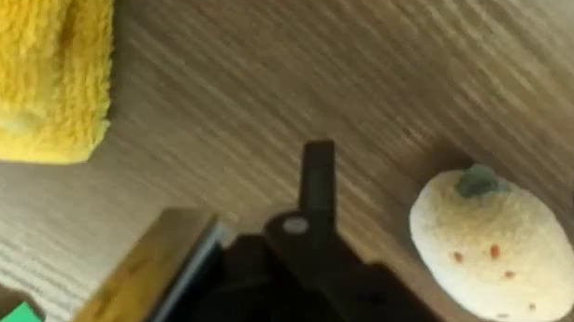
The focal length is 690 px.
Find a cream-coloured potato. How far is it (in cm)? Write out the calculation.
Location: (488, 233)
Endpoints: (425, 188), (569, 311)
Apparent size = √((569 − 425)² + (311 − 188)²) = 189 px
Real size ≈ 5.7 cm
Depth = focal length × real size ÷ apparent size = 690 × 5.7 ÷ 189 = 20.8 cm
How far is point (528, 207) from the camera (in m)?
0.20
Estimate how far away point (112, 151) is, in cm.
21.1
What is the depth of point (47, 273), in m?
0.22
